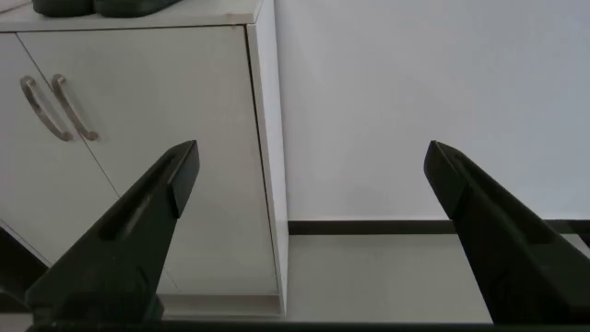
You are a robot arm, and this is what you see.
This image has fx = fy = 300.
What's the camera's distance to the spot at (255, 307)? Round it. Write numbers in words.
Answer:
Seventy-two centimetres.
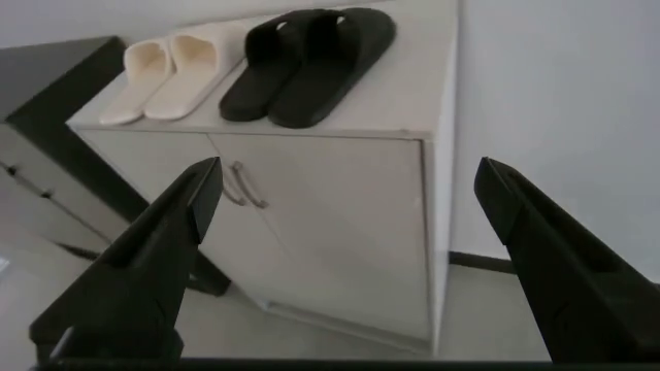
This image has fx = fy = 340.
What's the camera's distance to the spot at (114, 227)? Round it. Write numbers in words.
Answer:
Sixty-seven centimetres.
